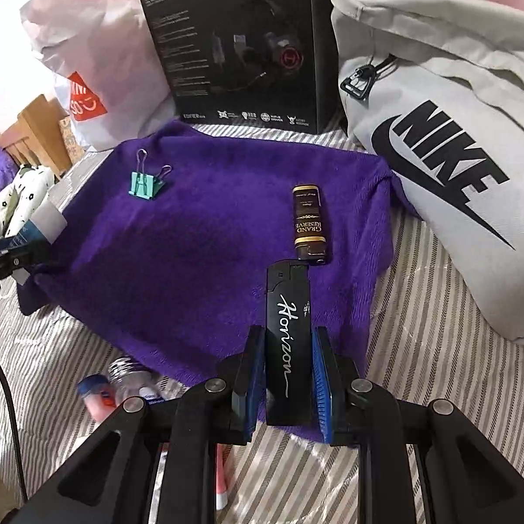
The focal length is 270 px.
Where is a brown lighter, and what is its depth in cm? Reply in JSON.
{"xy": [310, 238], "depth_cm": 20.1}
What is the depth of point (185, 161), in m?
0.273
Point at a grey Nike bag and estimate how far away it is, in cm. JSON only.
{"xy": [487, 127], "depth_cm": 11.4}
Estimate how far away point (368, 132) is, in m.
0.214
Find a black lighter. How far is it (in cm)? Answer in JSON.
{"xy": [288, 322], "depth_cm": 12.1}
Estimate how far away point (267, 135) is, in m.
0.303
